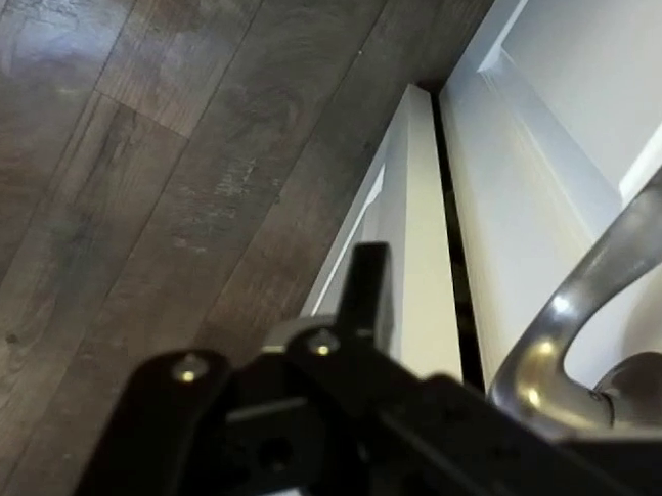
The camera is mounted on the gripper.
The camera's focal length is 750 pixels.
**Distance from point (465, 97) to the lever handle at (620, 257) in m? Answer in JSON.**
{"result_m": 0.70}

**Is the lever handle at (620, 257) less than 0.3 meters away from where the picture was taken? Answer in JSON.**
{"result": true}

**Distance of point (125, 300) relative to point (406, 44) in m? Answer in JSON.**
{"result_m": 0.62}

**How far off is point (267, 280) from whoever took this picture in m? Answer in JSON.**
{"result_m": 1.26}

